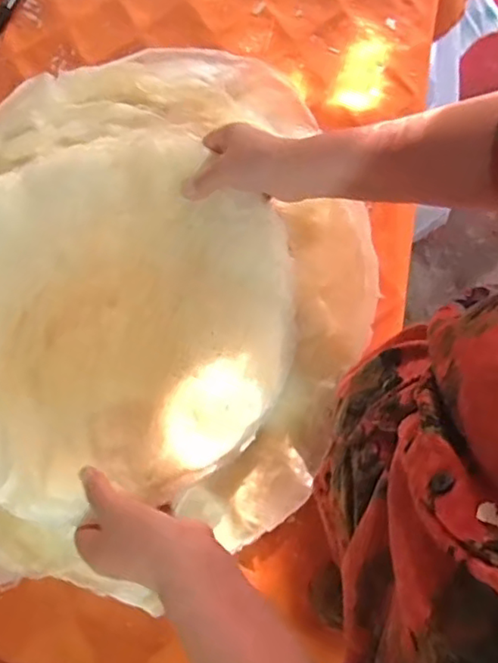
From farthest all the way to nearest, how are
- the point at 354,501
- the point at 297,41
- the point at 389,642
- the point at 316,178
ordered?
the point at 297,41 > the point at 316,178 > the point at 354,501 > the point at 389,642

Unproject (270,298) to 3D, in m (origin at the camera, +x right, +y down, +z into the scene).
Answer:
(0.020, -0.030, 0.551)

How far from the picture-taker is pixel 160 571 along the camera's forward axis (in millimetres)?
413

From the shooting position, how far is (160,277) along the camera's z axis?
578mm

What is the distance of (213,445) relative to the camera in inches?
20.79

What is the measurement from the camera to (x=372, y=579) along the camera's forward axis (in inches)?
12.80

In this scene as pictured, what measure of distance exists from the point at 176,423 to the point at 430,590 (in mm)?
308

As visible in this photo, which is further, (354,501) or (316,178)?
(316,178)

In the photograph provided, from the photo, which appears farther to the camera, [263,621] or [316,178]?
[316,178]

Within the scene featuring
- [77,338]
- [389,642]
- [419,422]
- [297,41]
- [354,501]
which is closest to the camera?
[389,642]

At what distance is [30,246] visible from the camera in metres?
0.600

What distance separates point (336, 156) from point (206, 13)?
430 mm

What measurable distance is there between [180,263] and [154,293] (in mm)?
38

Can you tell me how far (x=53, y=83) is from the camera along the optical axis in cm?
69.7

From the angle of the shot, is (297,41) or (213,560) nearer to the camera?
(213,560)

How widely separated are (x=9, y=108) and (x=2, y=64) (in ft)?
0.423

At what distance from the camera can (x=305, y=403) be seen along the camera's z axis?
56.9 centimetres

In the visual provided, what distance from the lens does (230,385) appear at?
53.4 cm

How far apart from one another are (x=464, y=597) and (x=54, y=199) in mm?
520

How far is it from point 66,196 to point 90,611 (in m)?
0.397

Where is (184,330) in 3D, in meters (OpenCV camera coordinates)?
(-0.061, -0.001, 0.561)

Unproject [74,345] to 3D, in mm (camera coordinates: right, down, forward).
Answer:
(-166, 14, 570)

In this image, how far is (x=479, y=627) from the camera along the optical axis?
0.241 m
